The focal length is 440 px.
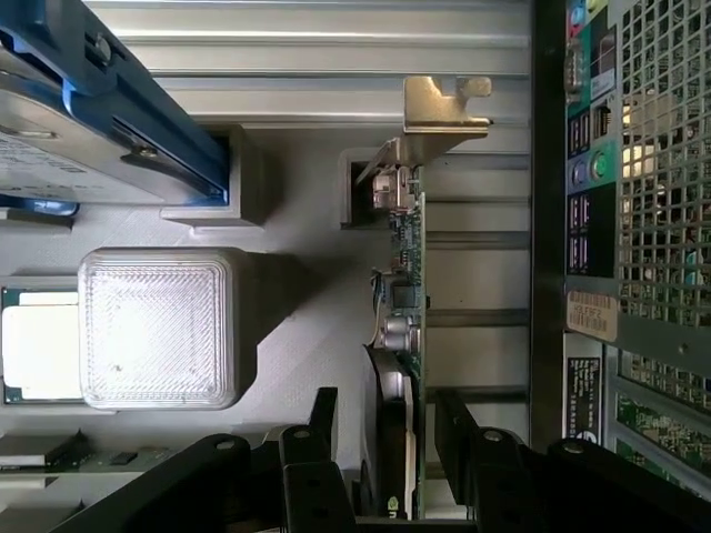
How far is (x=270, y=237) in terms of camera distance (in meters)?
0.217

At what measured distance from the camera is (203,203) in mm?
183

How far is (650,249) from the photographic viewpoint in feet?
0.481

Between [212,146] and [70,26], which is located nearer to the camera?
[70,26]

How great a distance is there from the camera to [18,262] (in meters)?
0.214

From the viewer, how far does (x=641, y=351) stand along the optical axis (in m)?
0.151

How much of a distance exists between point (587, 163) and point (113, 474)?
24.9cm

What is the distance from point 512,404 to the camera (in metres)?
0.221

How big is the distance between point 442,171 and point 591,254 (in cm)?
8.0

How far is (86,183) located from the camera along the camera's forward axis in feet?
0.526

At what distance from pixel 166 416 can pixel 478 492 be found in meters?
0.181

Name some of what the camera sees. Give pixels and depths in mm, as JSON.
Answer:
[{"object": "gpu", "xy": [408, 278], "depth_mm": 149}, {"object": "white square block", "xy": [157, 327], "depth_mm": 75}]

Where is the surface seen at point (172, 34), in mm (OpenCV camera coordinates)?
(-91, -118, 215)

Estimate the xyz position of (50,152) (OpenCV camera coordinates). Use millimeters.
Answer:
(-84, -33, 120)

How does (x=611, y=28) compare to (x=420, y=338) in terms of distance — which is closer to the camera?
(x=420, y=338)

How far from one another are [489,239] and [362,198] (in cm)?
7.6

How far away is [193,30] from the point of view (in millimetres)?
215

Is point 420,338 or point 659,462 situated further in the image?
point 659,462
